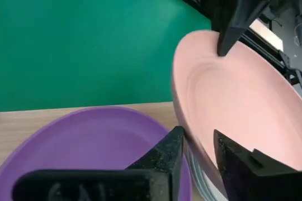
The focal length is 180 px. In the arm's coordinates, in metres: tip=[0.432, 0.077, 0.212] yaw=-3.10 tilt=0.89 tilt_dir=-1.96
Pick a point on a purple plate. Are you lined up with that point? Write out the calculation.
Purple plate: at (82, 145)
Going straight down, the gripper lands at: (195, 132)
Offset right in the picture ≈ -0.060 m
Offset up in the picture ≈ 0.011 m, after correcting for the viewing angle (in raw pixels, the point is below the landing spot)
Picture right, in the arm's axes = (cos(yaw), sin(yaw)) = (cos(-3.10), sin(-3.10)) = (-0.999, -0.042)
Picture up, in the arm's axes = (-sin(yaw), cos(yaw)) = (0.042, -0.999)
Move = offset right · picture right + offset up · picture up = -0.060 · (-0.999, -0.042) + 0.011 · (0.042, -0.999) = (0.060, -0.008) m
New position = tip + move = (0.432, 0.077) + (0.060, -0.008) = (0.492, 0.069) m
Length of the move = √(0.060² + (-0.008)²) = 0.061 m
Lined up (within 0.02 m)? 0.061 ≥ 0.02, so no
